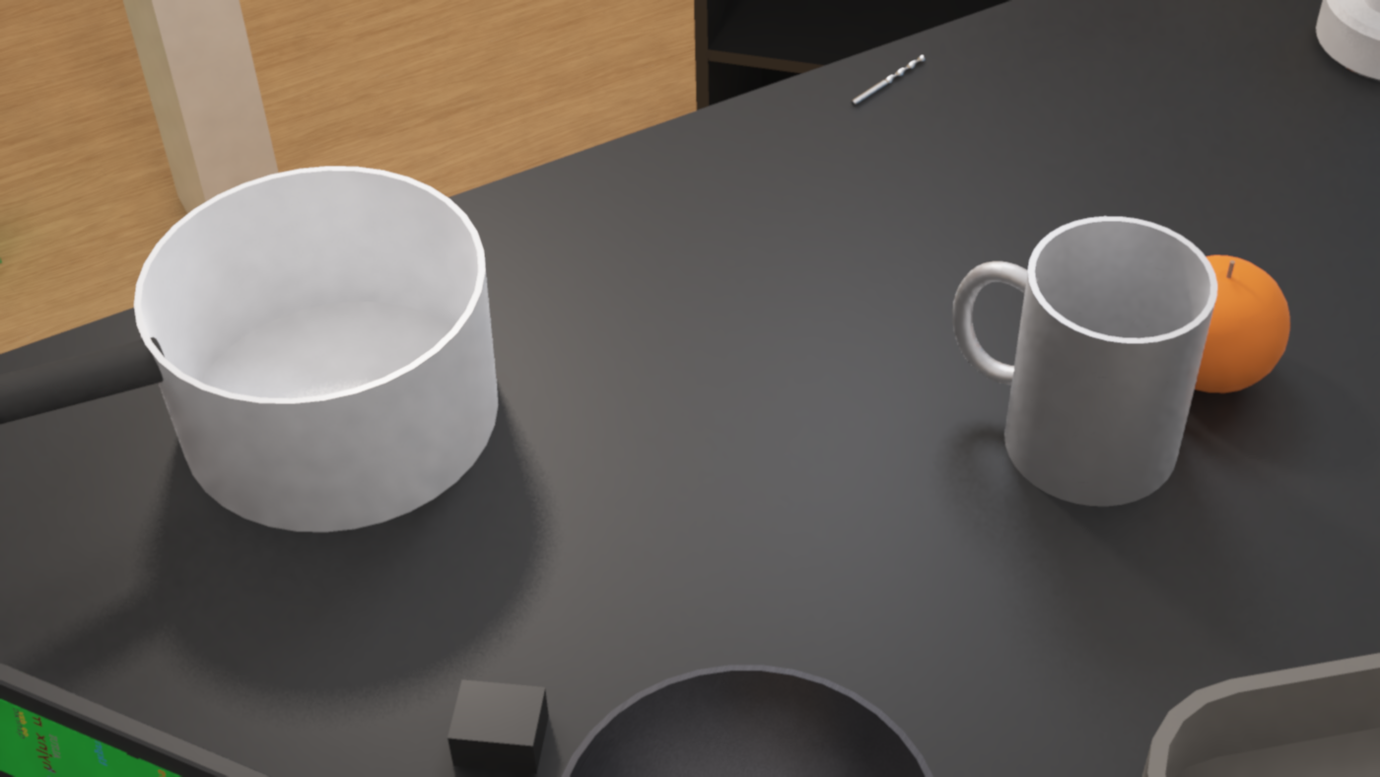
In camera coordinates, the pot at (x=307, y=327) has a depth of 1.032 m.
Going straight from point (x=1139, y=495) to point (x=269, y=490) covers 0.427 m.
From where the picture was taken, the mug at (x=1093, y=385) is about 0.879 m away.
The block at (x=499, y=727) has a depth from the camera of 0.828 m.
